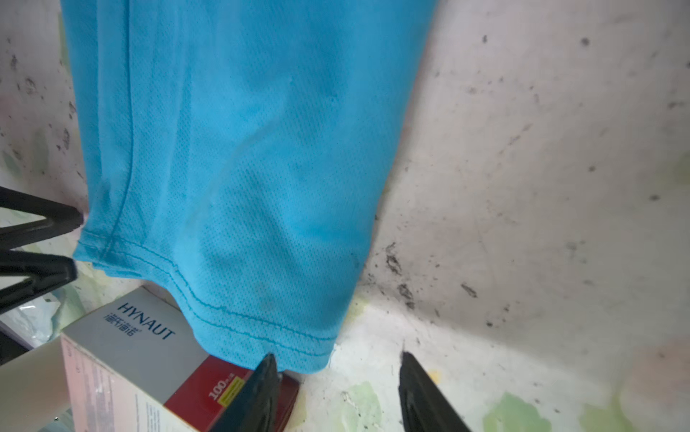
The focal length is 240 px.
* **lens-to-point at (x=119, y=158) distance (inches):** 5
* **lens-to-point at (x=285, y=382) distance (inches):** 6
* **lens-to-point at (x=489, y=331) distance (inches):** 4
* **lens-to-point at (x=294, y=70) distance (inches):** 4
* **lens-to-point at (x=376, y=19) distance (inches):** 3
